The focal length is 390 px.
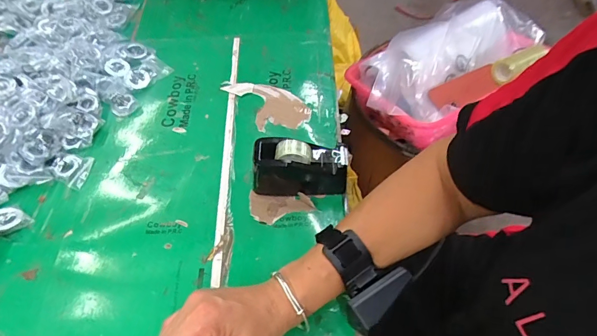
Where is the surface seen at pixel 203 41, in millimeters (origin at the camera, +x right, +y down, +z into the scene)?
(-154, -205, 637)

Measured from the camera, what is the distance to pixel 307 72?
60.4 centimetres

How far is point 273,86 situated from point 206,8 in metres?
0.227

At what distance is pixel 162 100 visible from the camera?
57.6 cm

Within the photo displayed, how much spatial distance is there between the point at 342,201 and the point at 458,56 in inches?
16.70

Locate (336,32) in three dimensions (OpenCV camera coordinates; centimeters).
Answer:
(10.0, -35.3, 102.5)

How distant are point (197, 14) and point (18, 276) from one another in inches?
18.82

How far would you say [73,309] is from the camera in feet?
1.362

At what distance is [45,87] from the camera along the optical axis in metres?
0.526

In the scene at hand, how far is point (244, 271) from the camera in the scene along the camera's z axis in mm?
442

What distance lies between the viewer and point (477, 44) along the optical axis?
744mm

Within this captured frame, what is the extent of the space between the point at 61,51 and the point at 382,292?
0.562 metres

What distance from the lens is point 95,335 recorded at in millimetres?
402

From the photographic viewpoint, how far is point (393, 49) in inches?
29.28

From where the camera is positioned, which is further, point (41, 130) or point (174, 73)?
point (174, 73)

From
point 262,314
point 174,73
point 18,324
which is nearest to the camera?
point 262,314

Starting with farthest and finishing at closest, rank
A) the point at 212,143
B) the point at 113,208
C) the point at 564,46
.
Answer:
the point at 212,143
the point at 113,208
the point at 564,46

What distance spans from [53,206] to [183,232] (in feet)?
0.551

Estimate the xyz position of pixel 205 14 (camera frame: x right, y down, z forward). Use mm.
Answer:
(-161, -266, 681)

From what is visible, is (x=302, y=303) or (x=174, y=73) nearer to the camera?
(x=302, y=303)

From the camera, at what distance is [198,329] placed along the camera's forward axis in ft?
1.026

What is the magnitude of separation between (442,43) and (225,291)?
1.992ft

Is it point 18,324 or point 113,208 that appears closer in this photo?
point 18,324
